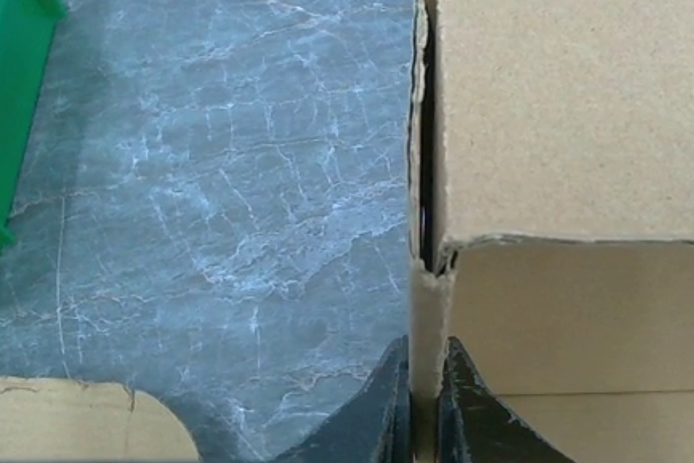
<question>Would panning the wrist camera slightly left bring the box seen at x=673, y=193 nearer the image centre? Answer in JSON.</question>
<answer>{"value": "no"}</answer>
<question>If the cardboard seen at x=12, y=418 were knocked straight sideways toward the farther of the photo's left and right edges, which edge would it head for, left or right? Answer in JSON.</question>
<answer>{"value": "right"}</answer>
